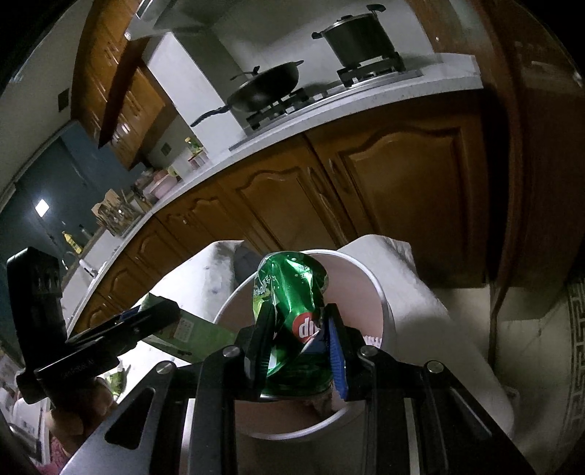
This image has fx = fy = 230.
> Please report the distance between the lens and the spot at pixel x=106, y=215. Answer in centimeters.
132.9
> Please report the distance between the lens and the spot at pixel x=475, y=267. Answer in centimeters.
59.4
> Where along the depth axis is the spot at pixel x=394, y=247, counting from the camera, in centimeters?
56.0
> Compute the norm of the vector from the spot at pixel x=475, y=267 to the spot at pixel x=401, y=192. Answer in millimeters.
398
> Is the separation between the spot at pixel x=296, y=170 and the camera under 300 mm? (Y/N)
N
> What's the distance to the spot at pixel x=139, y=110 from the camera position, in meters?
0.982
